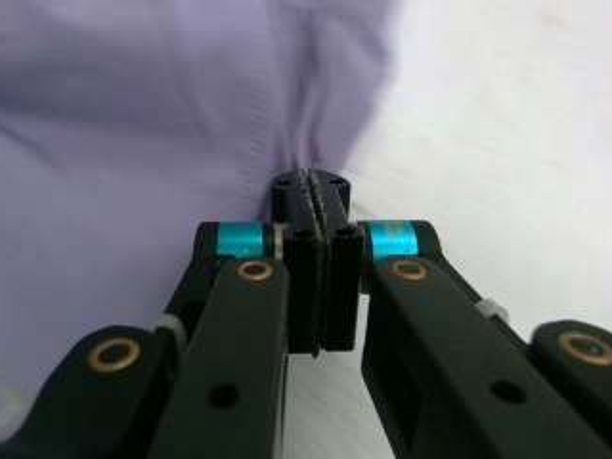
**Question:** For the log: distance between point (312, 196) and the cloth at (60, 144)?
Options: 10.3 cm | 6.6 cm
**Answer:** 6.6 cm

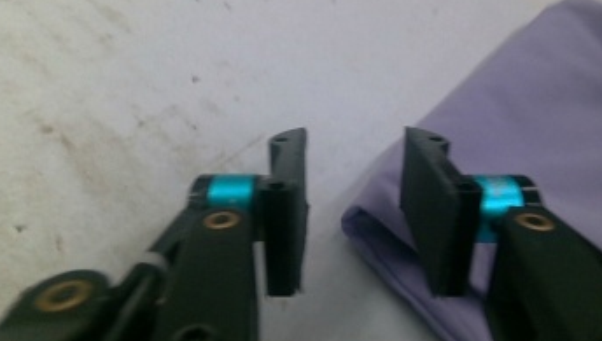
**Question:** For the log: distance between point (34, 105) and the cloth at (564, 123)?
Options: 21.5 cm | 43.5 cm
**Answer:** 21.5 cm

